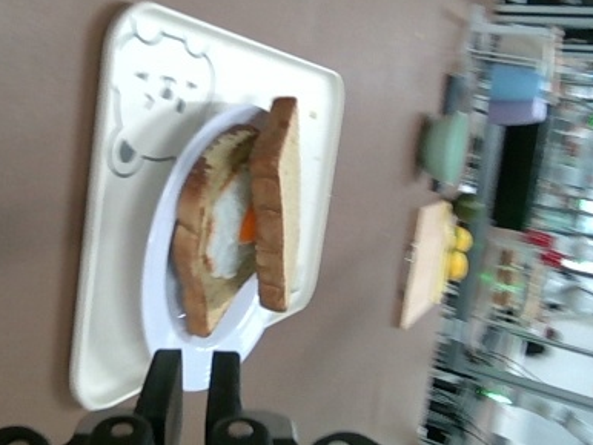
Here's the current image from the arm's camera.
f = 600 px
Please compute the straight-line distance between the plate near x=157, y=295 and the spot at x=275, y=151. (Unit: centimeters) Digits only. 12.7
Has the egg slice near x=218, y=226 got more than 80cm of space between it and the camera? nope
How far off is the spot at x=275, y=369 from whoever took this picture? (Unit: centimeters) Digits only. 68.4
Does the gap between the lens and the plate near x=157, y=295 exceed 50cm? nope
